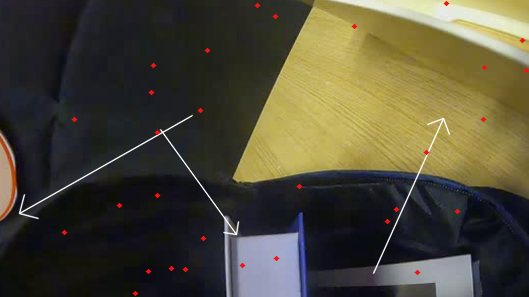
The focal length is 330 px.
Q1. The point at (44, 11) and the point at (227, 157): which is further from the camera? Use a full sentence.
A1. Seen from the camera, of the point at (44, 11) and the point at (227, 157) the further one is the point at (227, 157).

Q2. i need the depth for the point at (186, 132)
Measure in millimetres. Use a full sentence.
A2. Judging by eye, the point at (186, 132) is 474 mm from the camera.

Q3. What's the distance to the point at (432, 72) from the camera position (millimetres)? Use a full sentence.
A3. The picture puts the point at (432, 72) at a depth of 260 mm.

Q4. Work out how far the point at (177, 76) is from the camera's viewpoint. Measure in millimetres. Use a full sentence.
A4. Judging by eye, the point at (177, 76) is 423 mm from the camera.

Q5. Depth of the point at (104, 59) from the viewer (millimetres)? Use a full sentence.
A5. The range from the camera to the point at (104, 59) is 359 mm.

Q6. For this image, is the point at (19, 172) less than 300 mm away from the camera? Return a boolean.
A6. False

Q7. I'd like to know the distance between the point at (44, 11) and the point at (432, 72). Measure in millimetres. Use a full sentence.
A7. Between the point at (44, 11) and the point at (432, 72), the distance is 414 mm.

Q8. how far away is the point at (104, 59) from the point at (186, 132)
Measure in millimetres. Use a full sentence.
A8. The point at (186, 132) and the point at (104, 59) are 175 mm apart.

